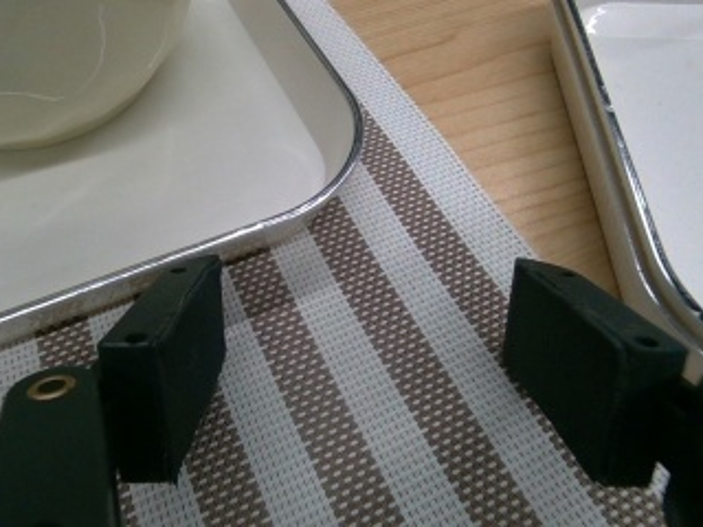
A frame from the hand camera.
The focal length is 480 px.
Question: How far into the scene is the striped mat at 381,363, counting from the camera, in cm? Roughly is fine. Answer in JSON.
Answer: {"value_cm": 11}

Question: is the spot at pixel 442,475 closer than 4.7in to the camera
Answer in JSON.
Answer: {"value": true}

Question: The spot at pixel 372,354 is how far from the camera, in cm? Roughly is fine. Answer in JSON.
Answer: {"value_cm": 11}

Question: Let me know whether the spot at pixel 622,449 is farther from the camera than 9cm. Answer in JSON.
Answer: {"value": false}

